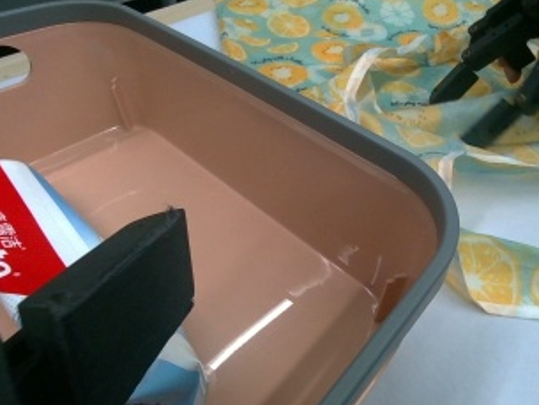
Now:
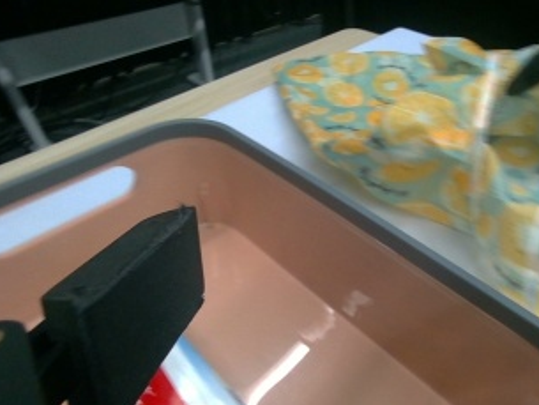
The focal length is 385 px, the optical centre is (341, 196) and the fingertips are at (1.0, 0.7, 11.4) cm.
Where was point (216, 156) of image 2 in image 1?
[124, 46]
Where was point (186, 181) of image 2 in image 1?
[92, 72]
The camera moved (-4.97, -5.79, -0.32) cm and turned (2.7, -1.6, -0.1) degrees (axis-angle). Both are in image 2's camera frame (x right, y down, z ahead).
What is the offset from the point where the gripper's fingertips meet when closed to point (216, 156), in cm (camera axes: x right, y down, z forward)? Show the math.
In image 1: (124, 46)
Lens distortion: small
With the camera's turn undone = (124, 46) rotated by (-2.7, 1.6, 0.1) degrees = (142, 68)
Shift in y = 68 - 156 = -88 px
Pixels from centre = 68 - 196 = -128 px
Depth = (focal length * move down - pixels from centre * move ahead) / shift = (385 * (-5.79) - (-128) * (-0.32)) / (-88) = (-2229.15 - 40.96) / (-88) = -2270.11 / (-88) = 25.8 cm
Right of the camera = (x - centre x) * depth / focal length = (216 - 341) * 25.8 / 385 = -8.4 cm
Down from the camera = (y - centre y) * depth / focal length = (156 - 196) * 25.8 / 385 = -2.7 cm
Offset = (right, down, depth) - fingertips = (-8.4, -2.7, 25.8) - (1.0, 0.7, 11.4) = (-9.4, -3.4, 14.4) cm
Would closing now pinch that exact spot? no
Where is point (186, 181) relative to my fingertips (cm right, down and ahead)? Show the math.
In image 1: (92, 72)
Lens distortion: small
With the camera's turn undone = (92, 72) rotated by (-2.7, 1.6, 0.1) degrees = (110, 93)
Shift in y = 93 - 181 = -88 px
Pixels from centre = 93 - 196 = -103 px
Depth = (focal length * move down - pixels from centre * move ahead) / shift = (385 * (-5.79) - (-103) * (-0.32)) / (-88) = (-2229.15 - 32.96) / (-88) = -2262.11 / (-88) = 25.7 cm
Right of the camera = (x - centre x) * depth / focal length = (186 - 341) * 25.7 / 385 = -10.3 cm
Down from the camera = (y - centre y) * depth / focal length = (181 - 196) * 25.7 / 385 = -1.0 cm
Offset = (right, down, depth) - fingertips = (-10.3, -1.0, 25.7) - (1.0, 0.7, 11.4) = (-11.3, -1.7, 14.3) cm
Would closing now pinch that exact spot? no
